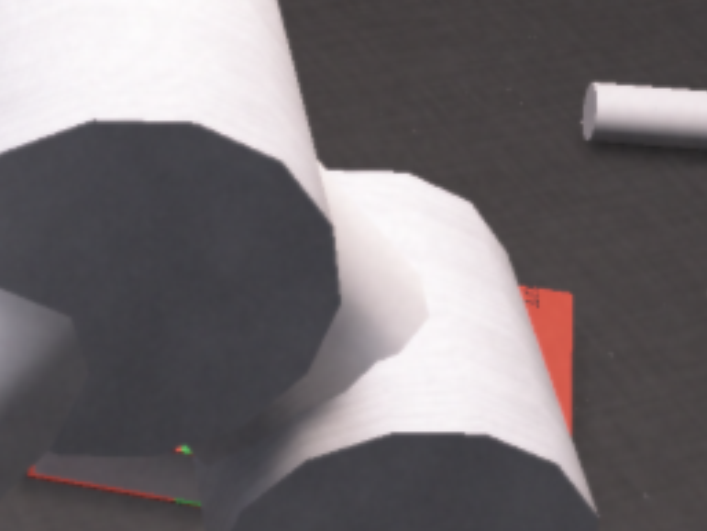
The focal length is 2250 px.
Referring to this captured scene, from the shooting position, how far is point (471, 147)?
980mm

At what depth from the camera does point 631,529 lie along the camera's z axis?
2.634 feet

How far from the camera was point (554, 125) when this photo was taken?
100.2cm

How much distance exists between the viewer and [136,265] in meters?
0.447

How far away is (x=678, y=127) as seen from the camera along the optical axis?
984 mm
